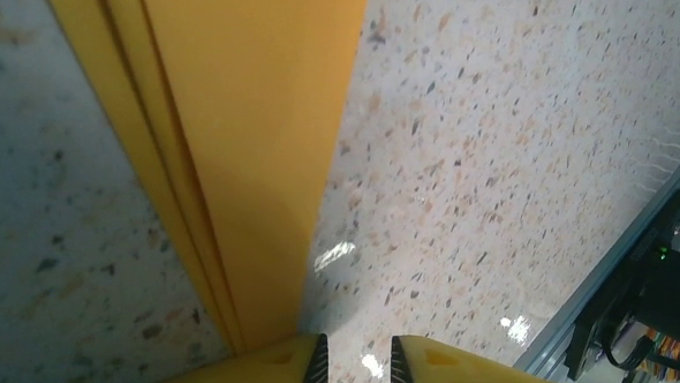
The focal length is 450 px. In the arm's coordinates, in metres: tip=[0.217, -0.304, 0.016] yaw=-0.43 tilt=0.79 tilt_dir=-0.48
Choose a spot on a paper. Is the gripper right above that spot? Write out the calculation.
Paper: at (248, 112)
Spot straight below the gripper: (332, 336)
Offset right in the image ~ -0.015 m
Offset up in the image ~ 0.055 m
Image right, in the arm's axes = (cos(yaw), sin(yaw)) = (cos(-0.43), sin(-0.43)) = (0.909, -0.417)
Image up, in the arm's axes = (-sin(yaw), cos(yaw)) = (0.417, 0.909)
Move = offset right * image right + offset up * image up = -0.015 * (0.909, -0.417) + 0.055 * (0.417, 0.909) = (0.009, 0.056) m
Goal = tip + move = (0.217, -0.304) + (0.009, 0.056) = (0.226, -0.248) m
Distance to move = sqrt(0.009**2 + 0.056**2) = 0.057 m
Lined up (within 0.02 m)? 0.057 >= 0.02, so no
